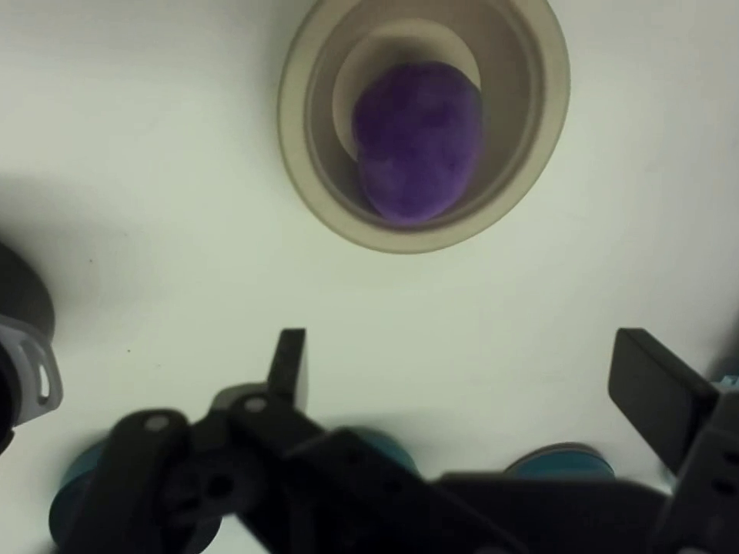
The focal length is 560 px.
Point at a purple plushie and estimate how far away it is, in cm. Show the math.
Position in the image: (419, 143)
Edges: (413, 63), (422, 222)
Apparent size = sqrt((422 - 413)^2 + (222 - 63)^2) = 159 px
Physical size ≈ 8.0 cm
Depth = focal length * physical size / apparent size = 560 * 8.0 / 159 = 28.2 cm
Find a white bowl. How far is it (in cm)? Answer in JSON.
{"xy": [293, 130], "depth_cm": 28.2}
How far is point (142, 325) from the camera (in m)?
0.355
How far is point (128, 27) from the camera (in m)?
0.277
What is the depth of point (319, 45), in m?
0.269
